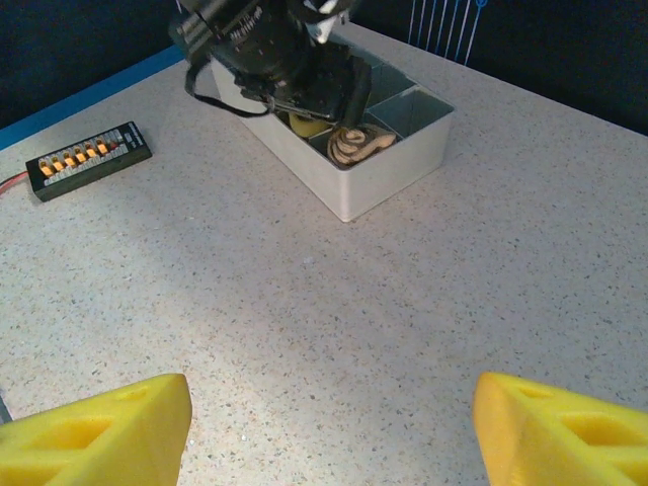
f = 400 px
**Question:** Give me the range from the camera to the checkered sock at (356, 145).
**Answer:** 38.1cm

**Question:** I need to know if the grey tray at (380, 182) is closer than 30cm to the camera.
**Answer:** Nope

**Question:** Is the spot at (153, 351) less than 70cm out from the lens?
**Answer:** Yep

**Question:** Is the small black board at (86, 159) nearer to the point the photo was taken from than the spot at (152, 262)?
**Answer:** Nope

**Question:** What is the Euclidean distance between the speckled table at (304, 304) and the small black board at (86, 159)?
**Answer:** 34.9cm

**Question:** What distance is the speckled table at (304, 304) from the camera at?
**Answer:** 38.2cm

